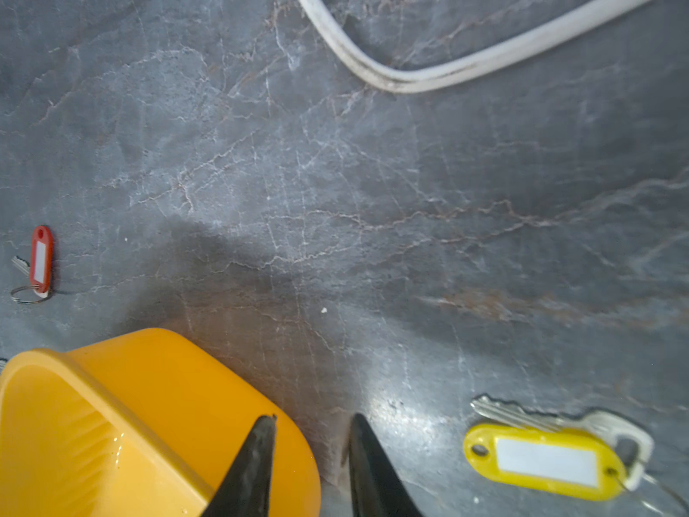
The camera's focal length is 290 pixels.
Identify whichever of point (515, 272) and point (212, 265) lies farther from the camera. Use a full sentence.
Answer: Ranking point (515, 272) and point (212, 265) by depth, the farther comes out as point (212, 265).
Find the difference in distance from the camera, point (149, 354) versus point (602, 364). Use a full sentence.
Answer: The depth gap between point (602, 364) and the farther point (149, 354) is 2.1 centimetres.
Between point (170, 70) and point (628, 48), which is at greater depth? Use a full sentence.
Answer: Between point (170, 70) and point (628, 48), the object deeper in the scene is point (170, 70).
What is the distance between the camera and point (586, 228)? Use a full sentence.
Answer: The camera is separated from point (586, 228) by 10.8 centimetres.
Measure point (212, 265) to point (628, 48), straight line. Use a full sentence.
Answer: The vector from point (212, 265) to point (628, 48) has a length of 18.0 centimetres.
